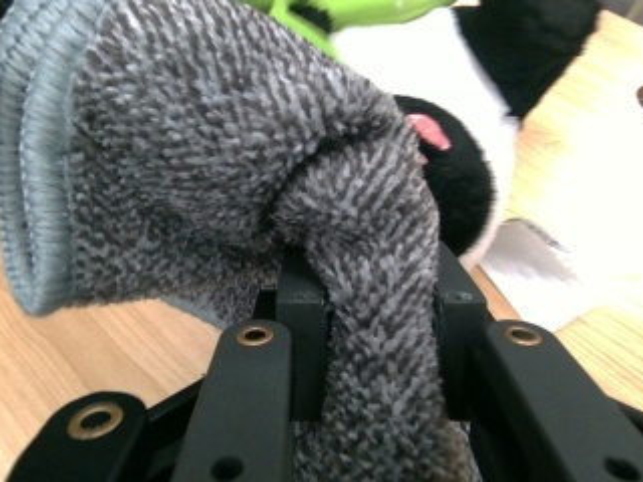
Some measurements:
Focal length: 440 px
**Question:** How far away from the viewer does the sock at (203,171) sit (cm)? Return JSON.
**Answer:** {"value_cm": 8.0}

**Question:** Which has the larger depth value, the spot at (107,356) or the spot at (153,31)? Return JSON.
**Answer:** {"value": "spot at (107,356)"}

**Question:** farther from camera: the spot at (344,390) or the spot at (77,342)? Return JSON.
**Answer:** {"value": "spot at (77,342)"}

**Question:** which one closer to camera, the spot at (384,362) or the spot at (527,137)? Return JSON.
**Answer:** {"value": "spot at (384,362)"}

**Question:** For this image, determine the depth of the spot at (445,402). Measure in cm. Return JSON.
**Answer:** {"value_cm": 7.8}

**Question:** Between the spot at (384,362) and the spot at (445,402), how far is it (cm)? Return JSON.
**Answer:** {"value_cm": 1.4}

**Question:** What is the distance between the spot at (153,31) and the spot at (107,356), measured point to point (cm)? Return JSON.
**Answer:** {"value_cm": 17.1}

